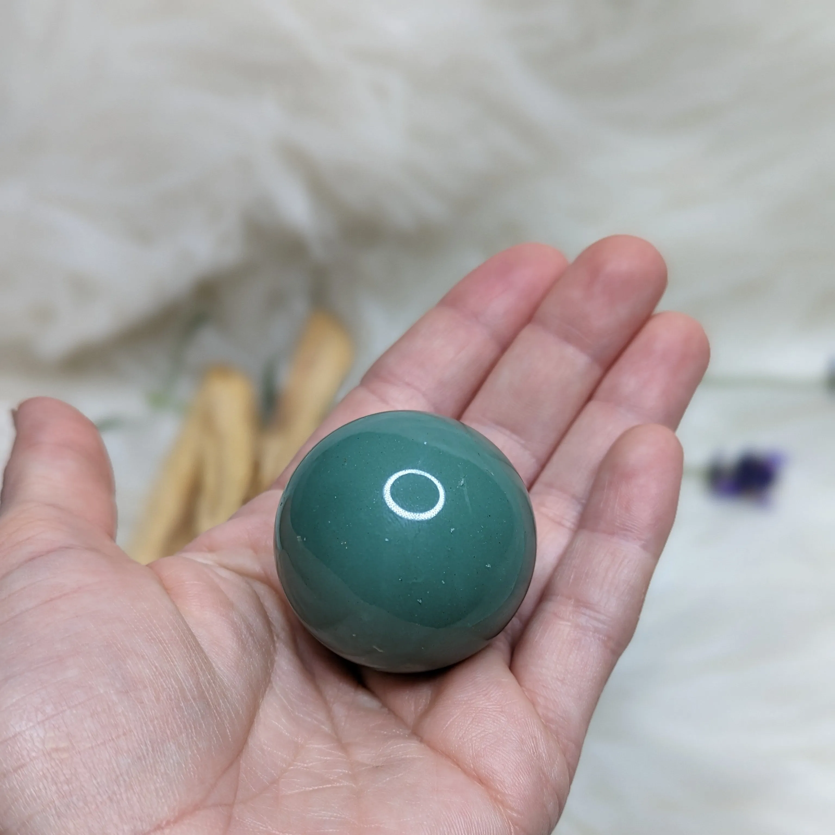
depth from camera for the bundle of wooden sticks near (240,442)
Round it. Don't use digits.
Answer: thirty-five centimetres
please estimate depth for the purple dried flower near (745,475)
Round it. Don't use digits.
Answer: thirty-five centimetres
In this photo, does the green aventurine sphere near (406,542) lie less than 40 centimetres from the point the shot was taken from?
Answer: yes
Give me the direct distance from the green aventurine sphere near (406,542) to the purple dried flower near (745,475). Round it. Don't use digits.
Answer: thirteen centimetres
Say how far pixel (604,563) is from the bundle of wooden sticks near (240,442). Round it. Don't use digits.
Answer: eleven centimetres
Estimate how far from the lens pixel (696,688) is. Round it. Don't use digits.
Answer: thirty-one centimetres
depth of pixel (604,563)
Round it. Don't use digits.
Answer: twenty-seven centimetres
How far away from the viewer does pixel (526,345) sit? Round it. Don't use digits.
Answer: thirty-one centimetres
